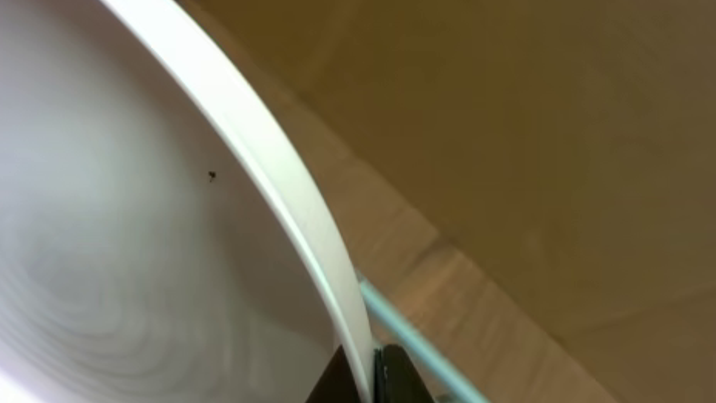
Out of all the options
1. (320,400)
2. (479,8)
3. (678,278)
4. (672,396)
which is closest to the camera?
(320,400)

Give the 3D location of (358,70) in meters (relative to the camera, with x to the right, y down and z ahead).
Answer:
(0.001, -0.120, 0.453)

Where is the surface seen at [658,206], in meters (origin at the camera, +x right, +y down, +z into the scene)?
(0.226, 0.003, 0.369)

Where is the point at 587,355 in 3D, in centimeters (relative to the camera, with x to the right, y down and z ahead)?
(22.9, 15.4, 49.7)

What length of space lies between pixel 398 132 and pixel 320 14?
127 millimetres

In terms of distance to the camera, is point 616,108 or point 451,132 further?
point 451,132

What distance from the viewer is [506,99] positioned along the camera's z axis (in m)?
0.388

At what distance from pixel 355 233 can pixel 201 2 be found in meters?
0.286

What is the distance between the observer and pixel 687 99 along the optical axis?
1.040 ft

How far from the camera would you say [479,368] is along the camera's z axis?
45.8 centimetres

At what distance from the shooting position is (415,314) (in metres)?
0.457

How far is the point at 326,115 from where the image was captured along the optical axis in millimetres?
508

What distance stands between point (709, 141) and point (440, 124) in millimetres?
199

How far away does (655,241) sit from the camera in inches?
15.27

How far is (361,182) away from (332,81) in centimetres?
10.4

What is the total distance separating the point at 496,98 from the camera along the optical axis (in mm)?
392

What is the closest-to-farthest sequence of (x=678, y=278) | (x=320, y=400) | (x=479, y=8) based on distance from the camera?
(x=320, y=400), (x=479, y=8), (x=678, y=278)

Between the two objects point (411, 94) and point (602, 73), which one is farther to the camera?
point (411, 94)

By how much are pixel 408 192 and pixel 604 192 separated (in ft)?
0.609

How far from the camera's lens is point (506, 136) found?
0.407m

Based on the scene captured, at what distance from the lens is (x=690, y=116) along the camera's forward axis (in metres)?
0.322

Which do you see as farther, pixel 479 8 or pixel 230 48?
pixel 230 48

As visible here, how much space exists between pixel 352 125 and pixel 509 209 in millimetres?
171
